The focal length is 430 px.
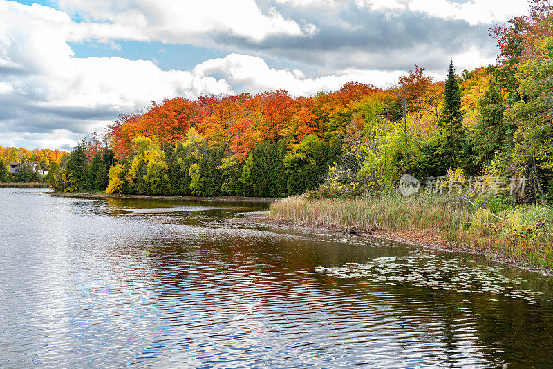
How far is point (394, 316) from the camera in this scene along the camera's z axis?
988 cm

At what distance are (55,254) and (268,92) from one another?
55.1 meters

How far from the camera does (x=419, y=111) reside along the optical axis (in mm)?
51781

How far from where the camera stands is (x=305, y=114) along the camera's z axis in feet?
200

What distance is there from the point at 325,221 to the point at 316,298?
1769 cm

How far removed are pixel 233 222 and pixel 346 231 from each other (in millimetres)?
11163

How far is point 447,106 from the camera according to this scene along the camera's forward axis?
37719 mm

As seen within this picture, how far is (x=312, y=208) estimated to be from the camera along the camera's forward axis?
30.8 m

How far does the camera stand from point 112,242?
74.7ft

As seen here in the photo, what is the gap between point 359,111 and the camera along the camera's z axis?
57375 millimetres

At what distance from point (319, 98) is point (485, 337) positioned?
57.0 m

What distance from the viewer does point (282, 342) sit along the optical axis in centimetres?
823

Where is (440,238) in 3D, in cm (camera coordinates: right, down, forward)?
(830, 274, 2164)

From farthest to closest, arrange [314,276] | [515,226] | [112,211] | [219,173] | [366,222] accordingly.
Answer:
1. [219,173]
2. [112,211]
3. [366,222]
4. [515,226]
5. [314,276]

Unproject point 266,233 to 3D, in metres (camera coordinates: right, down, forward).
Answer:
(-0.64, 3.10, 27.23)

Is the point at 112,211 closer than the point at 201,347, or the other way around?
the point at 201,347

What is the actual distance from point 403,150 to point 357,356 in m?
31.7

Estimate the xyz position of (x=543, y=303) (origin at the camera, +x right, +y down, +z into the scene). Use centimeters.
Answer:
(694, 310, 1112)

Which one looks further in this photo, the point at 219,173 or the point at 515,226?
the point at 219,173

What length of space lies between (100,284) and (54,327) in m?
4.12

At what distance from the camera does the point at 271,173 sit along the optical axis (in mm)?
67188

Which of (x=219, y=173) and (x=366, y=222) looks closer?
(x=366, y=222)

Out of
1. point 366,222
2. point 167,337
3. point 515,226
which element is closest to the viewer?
point 167,337
